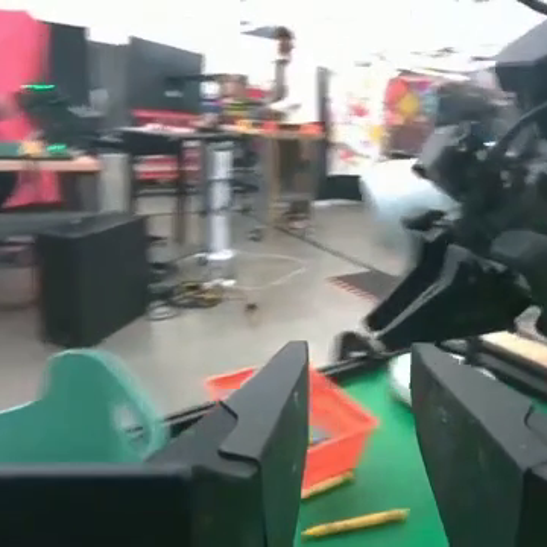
the yellow crayon at <395, 515> in-plane gripper correction (mm):
right: 58; down: 286
tool tip to the teal bin at <91, 423> (mm):
394
axial distance tip to the yellow crayon at <395, 515> (mm):
236
